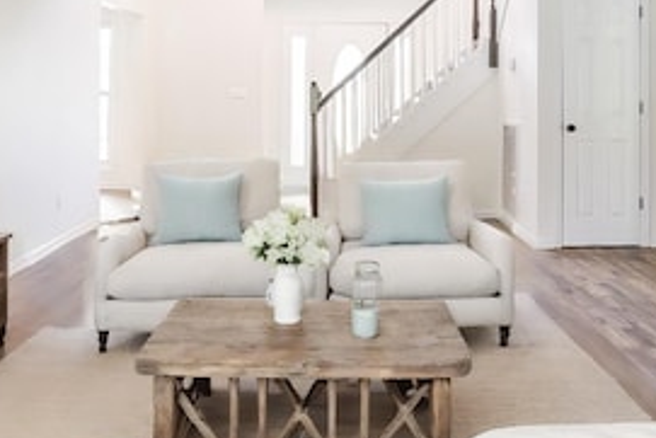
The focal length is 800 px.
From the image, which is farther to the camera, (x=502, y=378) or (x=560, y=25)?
(x=560, y=25)

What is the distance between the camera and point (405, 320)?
317 cm

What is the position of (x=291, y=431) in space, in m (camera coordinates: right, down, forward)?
(-0.11, 0.74, 2.99)

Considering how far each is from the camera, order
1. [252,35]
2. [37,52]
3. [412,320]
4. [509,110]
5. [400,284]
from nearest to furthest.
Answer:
[412,320]
[400,284]
[37,52]
[509,110]
[252,35]

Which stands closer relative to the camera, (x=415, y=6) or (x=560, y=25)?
(x=560, y=25)

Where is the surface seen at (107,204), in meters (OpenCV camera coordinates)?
(-2.29, -0.19, 8.87)

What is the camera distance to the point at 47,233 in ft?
21.0

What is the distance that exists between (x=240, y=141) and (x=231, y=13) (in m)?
1.52

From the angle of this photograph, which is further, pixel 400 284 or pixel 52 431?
pixel 400 284

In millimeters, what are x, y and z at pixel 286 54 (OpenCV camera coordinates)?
(-496, -2072, 9997)

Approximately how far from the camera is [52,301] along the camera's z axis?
513 centimetres

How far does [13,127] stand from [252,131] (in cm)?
418

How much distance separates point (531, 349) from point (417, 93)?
14.0ft

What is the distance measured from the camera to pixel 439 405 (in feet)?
9.16

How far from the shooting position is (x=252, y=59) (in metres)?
9.48

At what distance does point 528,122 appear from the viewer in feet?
21.5

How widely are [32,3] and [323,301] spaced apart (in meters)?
3.57

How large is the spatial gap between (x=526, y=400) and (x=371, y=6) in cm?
718

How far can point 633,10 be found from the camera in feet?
20.1

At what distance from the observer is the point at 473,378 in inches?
143

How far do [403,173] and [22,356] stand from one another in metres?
2.10

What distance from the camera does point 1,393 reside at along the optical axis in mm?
3659

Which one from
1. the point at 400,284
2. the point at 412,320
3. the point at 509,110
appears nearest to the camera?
the point at 412,320
